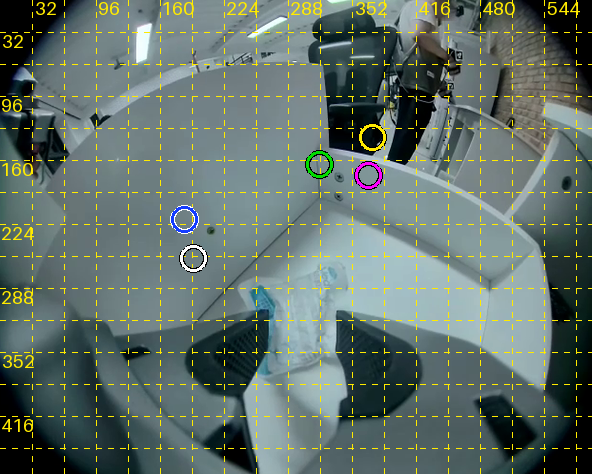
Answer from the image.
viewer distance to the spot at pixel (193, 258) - 0.111 m
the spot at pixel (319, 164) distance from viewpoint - 0.187 m
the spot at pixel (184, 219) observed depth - 0.094 m
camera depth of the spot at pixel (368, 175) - 0.154 m
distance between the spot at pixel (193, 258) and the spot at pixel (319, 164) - 0.187 m
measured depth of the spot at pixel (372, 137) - 0.440 m
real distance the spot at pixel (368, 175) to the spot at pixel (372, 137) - 0.461 m
